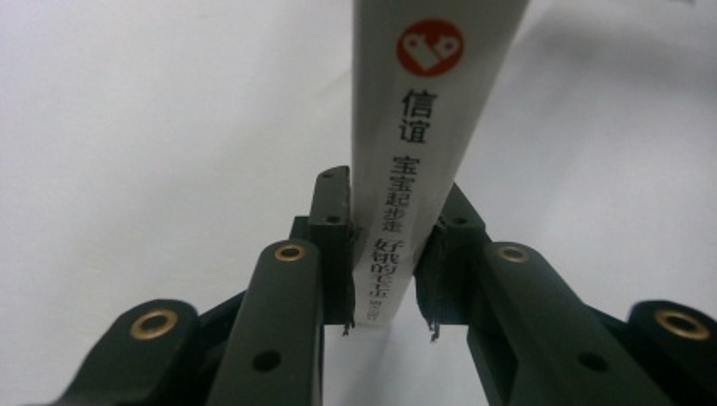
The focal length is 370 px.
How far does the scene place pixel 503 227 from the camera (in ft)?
0.543

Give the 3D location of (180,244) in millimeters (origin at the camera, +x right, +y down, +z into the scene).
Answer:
(-70, 17, 145)

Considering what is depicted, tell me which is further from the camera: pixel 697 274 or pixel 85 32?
pixel 85 32

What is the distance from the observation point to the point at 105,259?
138 millimetres

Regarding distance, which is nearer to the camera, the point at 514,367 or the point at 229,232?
the point at 514,367

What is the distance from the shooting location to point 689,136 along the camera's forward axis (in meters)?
0.212

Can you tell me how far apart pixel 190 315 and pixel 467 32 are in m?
0.061

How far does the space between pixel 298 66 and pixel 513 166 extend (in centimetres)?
12.8

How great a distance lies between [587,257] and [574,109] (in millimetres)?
97

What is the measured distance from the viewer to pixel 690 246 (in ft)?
0.563

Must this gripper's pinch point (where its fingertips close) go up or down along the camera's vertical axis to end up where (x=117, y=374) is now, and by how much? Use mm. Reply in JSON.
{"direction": "down", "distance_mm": 17}

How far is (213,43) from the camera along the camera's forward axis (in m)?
0.208

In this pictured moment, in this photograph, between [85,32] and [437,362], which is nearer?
[437,362]

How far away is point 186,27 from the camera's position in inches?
8.38

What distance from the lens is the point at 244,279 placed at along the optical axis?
0.460 feet

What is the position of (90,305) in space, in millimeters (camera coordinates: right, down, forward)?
(-95, 37, 129)

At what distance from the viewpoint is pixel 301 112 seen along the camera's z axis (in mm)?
188

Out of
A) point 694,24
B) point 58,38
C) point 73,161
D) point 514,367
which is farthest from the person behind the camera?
point 694,24

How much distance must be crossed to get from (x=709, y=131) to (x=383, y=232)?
0.249 meters

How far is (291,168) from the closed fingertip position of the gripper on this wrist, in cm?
7.3

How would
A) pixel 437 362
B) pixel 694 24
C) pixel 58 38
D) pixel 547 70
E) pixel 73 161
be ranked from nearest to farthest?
pixel 437 362 → pixel 73 161 → pixel 58 38 → pixel 547 70 → pixel 694 24

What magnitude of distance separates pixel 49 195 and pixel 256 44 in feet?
0.419

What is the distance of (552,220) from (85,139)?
218 mm

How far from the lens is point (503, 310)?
0.212 ft

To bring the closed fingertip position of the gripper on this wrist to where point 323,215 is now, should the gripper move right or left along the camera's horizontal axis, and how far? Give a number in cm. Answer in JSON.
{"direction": "left", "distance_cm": 1.8}

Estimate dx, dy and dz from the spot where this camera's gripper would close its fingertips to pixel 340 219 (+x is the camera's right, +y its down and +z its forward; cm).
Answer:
(-1.4, -0.3, -3.1)

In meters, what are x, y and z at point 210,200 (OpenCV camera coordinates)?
(-0.062, -0.001, 0.156)
